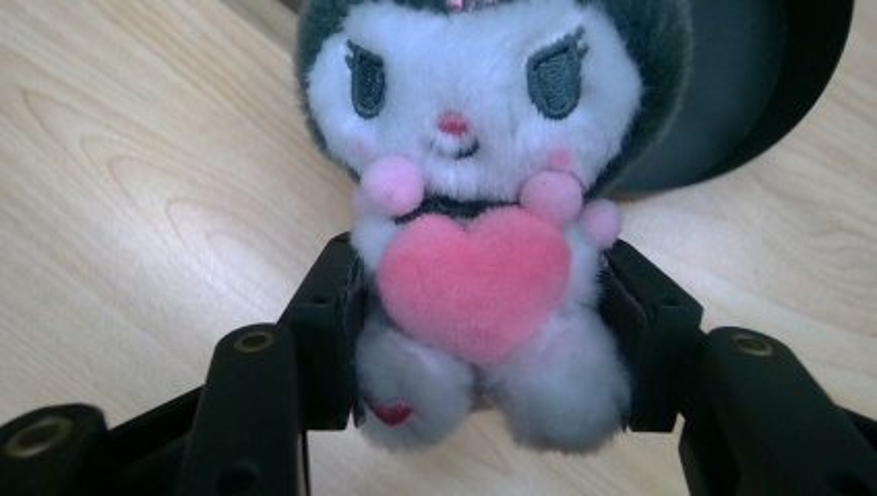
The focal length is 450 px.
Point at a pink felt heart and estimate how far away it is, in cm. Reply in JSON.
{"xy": [472, 280], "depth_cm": 5.9}
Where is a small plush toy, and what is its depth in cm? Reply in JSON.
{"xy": [489, 104], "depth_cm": 5.7}
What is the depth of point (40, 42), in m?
0.185
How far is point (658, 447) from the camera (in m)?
0.179
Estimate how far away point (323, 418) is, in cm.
7.2
